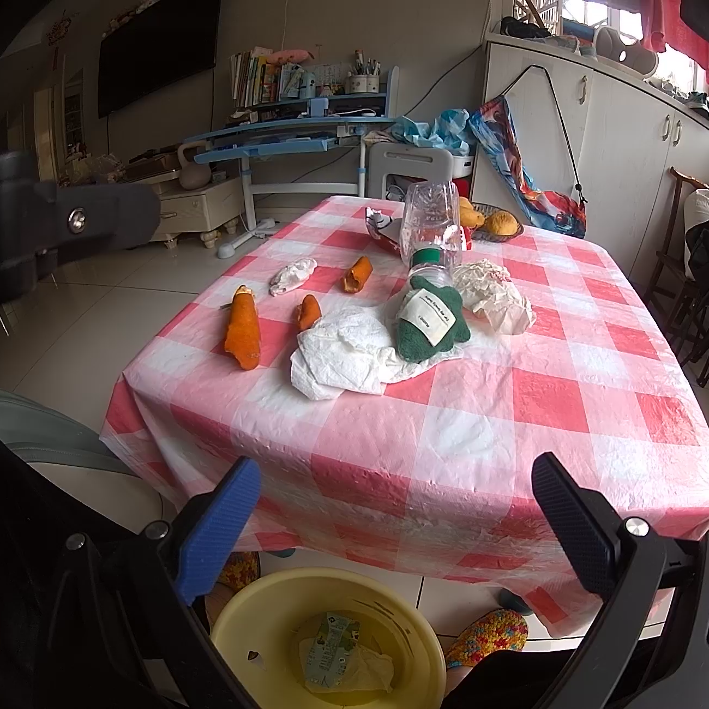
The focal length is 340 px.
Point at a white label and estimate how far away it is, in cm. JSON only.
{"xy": [432, 322], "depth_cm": 23.6}
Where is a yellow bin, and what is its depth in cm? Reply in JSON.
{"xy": [266, 616], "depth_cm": 28.9}
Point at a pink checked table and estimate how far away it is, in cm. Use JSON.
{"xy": [550, 393], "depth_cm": 22.9}
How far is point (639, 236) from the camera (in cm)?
111.0
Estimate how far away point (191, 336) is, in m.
0.250
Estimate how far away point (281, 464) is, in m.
0.192
